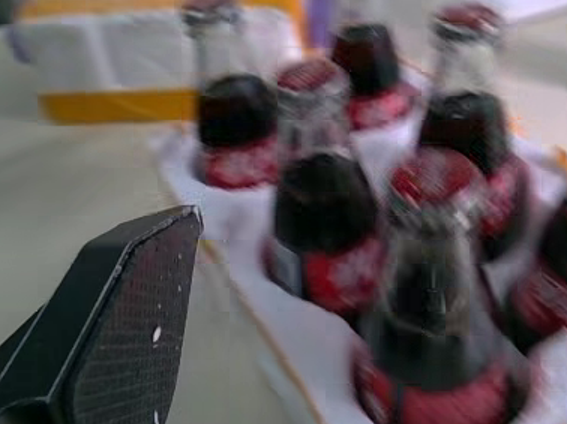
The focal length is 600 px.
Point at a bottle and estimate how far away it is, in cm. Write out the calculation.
Location: (464, 120)
Edge pixels: (419, 142), (507, 125)
Span in pixels = √((507 - 419)² + (142 - 125)²) = 90 px
Real span ≈ 4.0 cm
Depth = focal length × real span / span in pixels = 600 × 4.0 / 90 = 26.7 cm
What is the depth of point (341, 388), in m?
0.201
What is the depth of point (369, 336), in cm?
19.2
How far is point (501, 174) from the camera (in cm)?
27.2
